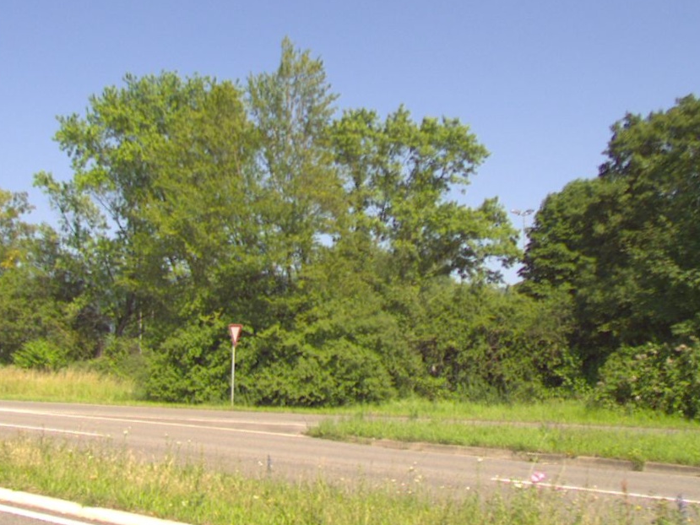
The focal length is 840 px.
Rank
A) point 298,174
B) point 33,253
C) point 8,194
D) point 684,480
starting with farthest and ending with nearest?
point 8,194
point 33,253
point 298,174
point 684,480

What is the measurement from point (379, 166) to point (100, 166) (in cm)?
1634

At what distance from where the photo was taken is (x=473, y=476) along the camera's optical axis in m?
11.3

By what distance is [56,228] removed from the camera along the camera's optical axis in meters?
49.4

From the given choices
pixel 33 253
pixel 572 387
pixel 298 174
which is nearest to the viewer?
pixel 298 174

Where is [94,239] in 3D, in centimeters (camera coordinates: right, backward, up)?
(-1634, -5283, 151)

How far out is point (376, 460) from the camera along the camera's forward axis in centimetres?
1291

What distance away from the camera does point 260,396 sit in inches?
1084

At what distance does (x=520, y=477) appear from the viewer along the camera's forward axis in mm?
11355

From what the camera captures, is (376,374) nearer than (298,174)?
Yes

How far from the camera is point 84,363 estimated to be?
48849mm

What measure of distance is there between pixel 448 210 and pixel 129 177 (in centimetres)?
1668

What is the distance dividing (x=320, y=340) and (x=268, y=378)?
6.86ft

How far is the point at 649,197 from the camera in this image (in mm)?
33110

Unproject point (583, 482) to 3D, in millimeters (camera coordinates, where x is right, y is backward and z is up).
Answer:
(2882, -10744, -2674)

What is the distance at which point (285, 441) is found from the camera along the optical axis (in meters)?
16.4

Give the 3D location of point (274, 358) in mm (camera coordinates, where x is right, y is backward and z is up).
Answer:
(-2530, -27634, -3083)

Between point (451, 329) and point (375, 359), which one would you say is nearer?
point (375, 359)

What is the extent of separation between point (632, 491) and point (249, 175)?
22.6 metres

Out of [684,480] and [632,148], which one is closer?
[684,480]

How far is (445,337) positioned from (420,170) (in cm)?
1054

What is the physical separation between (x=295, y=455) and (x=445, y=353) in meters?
23.8

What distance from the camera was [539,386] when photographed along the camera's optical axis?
35989 mm
